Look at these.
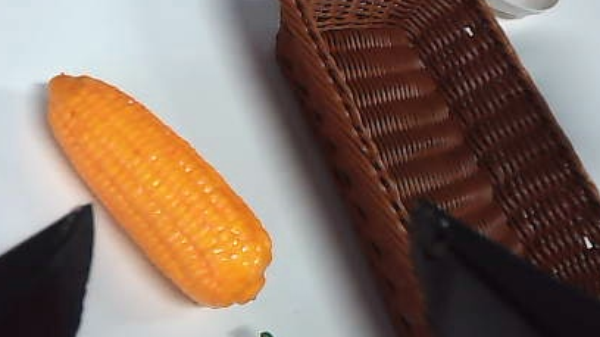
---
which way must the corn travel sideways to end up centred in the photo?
right

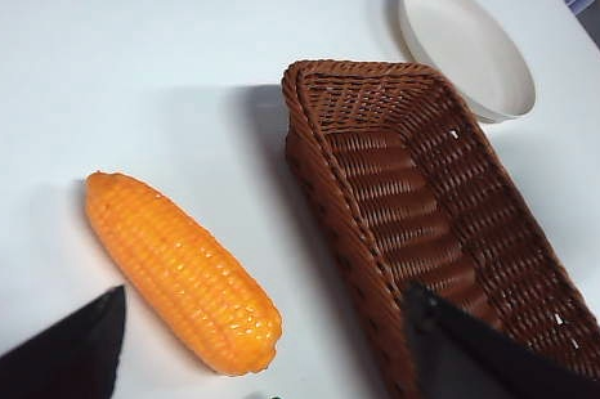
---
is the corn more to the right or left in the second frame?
left

